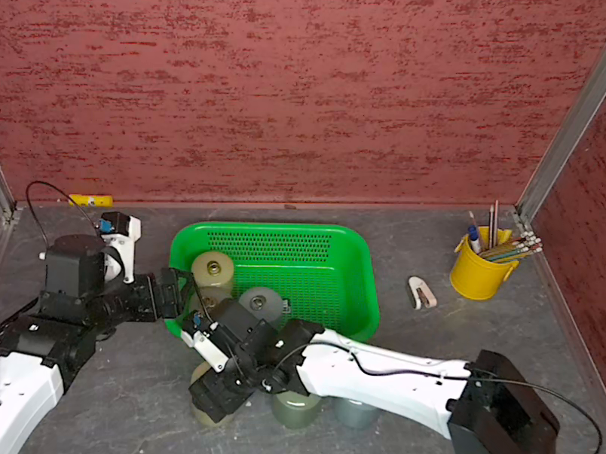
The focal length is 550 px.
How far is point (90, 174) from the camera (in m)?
1.204
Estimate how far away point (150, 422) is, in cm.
91.4
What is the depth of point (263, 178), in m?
1.214
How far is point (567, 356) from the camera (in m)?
1.009
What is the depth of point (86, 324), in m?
0.607
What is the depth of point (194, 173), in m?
1.198
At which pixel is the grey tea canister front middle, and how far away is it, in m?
(270, 304), 0.953 m
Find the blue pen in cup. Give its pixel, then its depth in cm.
(473, 234), 103.2 cm
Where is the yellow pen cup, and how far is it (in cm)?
(478, 274), 102.6 cm
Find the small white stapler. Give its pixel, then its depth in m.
(417, 285), 1.073 m
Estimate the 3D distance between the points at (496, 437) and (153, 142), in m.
0.872
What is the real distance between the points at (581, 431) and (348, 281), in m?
0.468
